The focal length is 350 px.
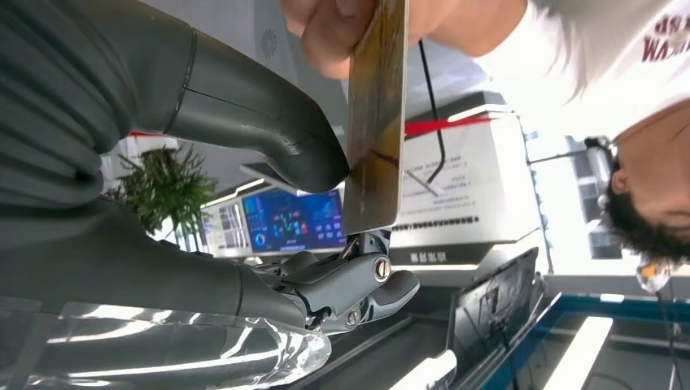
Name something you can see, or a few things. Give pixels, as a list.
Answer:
- ID card (375,122)

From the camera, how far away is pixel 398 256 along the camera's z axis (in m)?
7.244
